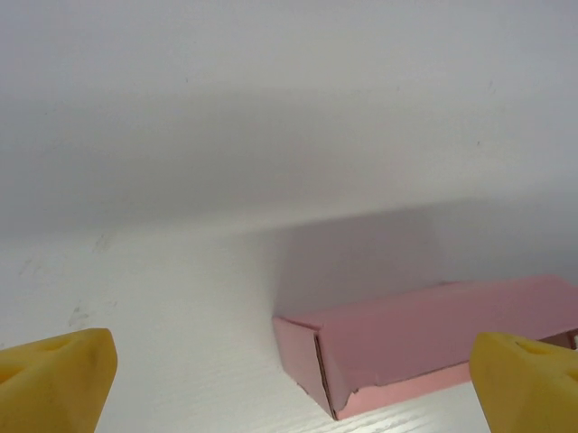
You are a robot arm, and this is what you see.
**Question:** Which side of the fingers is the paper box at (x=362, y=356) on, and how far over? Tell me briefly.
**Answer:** Approximately 3.0cm right.

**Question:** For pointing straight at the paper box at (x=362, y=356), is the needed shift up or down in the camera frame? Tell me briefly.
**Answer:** In the picture, down.

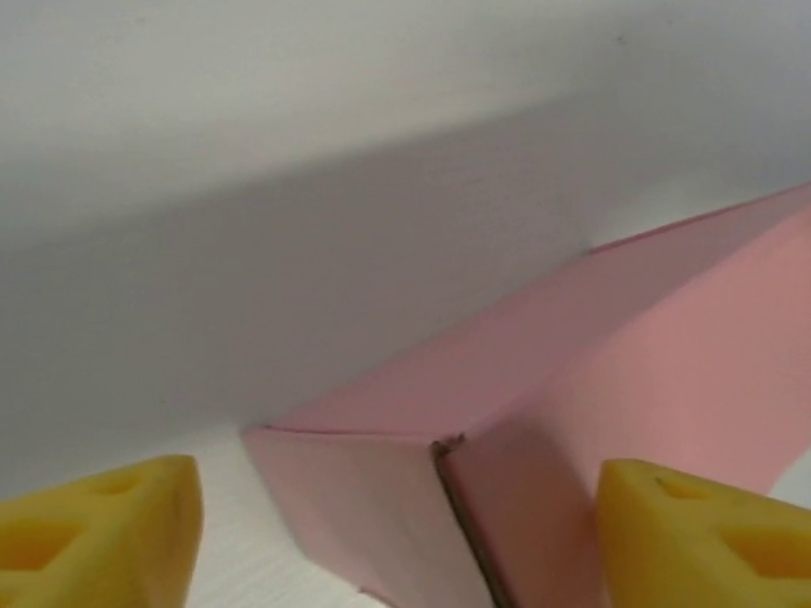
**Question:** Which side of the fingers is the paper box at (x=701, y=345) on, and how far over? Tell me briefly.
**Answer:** Approximately 5.9cm right.

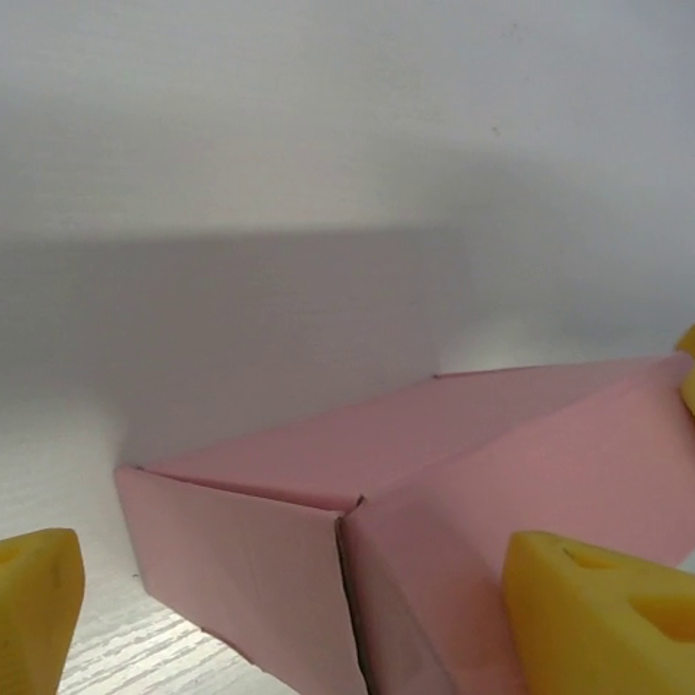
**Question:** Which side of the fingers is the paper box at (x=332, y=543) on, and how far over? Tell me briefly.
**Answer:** Approximately 0.6cm right.

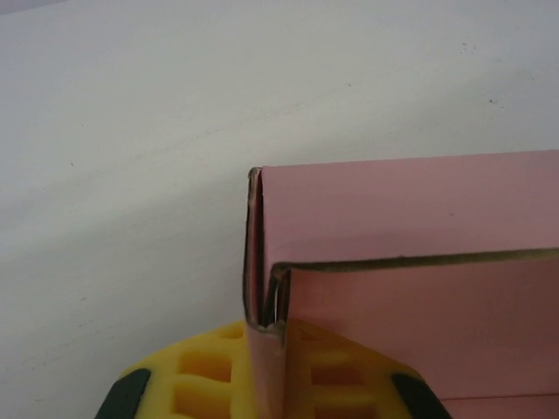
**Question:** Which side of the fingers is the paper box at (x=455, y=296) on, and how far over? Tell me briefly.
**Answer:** Approximately 4.6cm right.

